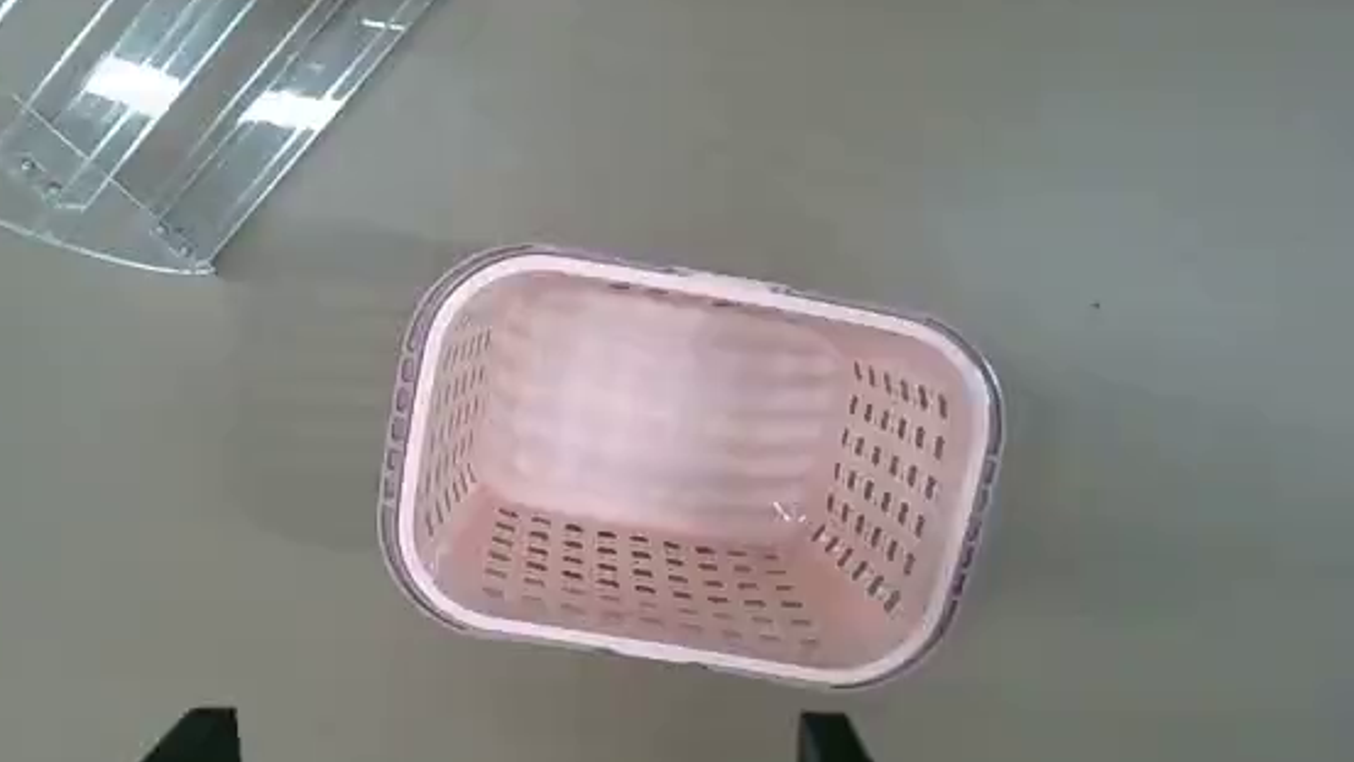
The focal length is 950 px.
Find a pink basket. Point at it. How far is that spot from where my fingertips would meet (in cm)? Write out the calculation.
Where the fingertips would meet: at (524, 726), depth ≈ 15.6 cm
Pink basket: at (650, 464), depth ≈ 64.4 cm
Forward = object depth - fingertip depth = 64.4 - 15.6 = 48.8 cm
Right of the fingertips ≈ 5.9 cm
Down from the fingertips ≈ -1.9 cm
Straight-line distance = √(forward² + right² + down²) = √(48.8² + 5.9² + (-1.9)²) = 49.2 cm
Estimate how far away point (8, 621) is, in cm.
66.2
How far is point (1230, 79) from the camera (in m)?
0.61
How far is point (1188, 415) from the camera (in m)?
0.65
